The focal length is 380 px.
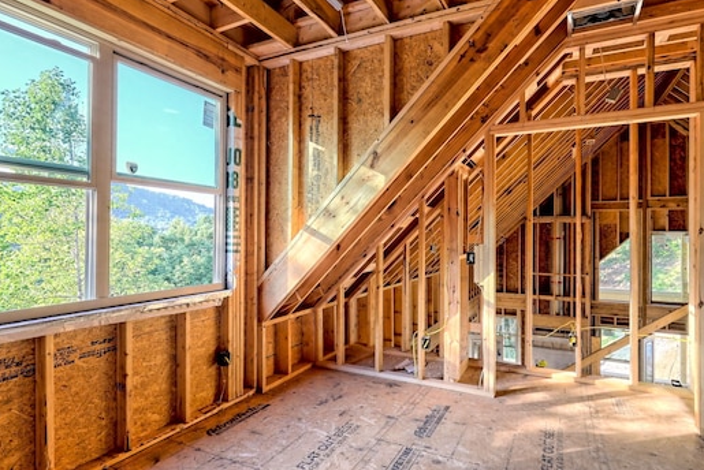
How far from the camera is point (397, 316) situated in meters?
5.61

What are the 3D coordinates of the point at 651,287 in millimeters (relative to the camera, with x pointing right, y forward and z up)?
(5713, 7212, -1003)

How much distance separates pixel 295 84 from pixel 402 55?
0.95 metres

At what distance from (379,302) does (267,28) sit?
2620 mm

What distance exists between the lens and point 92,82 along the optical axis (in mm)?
2314

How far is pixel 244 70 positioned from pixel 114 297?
81.2 inches

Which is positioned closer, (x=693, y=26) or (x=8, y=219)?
(x=8, y=219)

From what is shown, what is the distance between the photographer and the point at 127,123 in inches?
99.4

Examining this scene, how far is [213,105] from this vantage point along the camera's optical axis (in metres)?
3.13

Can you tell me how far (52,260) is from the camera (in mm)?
2164

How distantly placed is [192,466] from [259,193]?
207 cm

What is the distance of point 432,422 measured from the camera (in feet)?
9.61

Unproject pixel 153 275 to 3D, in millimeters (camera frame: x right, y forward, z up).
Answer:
(-1387, 2723, -283)

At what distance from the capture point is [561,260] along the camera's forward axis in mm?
7837

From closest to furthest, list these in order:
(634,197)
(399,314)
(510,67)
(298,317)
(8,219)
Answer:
1. (8,219)
2. (510,67)
3. (634,197)
4. (298,317)
5. (399,314)

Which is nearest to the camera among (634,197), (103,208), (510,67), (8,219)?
(8,219)

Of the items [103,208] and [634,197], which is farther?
[634,197]

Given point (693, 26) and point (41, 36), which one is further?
point (693, 26)

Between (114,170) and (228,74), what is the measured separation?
125 cm

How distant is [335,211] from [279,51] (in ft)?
4.76

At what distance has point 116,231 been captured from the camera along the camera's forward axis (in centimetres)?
246

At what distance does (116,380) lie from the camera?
2.52 meters

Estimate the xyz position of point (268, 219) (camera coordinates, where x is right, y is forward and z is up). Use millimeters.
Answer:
(-748, 3480, 142)
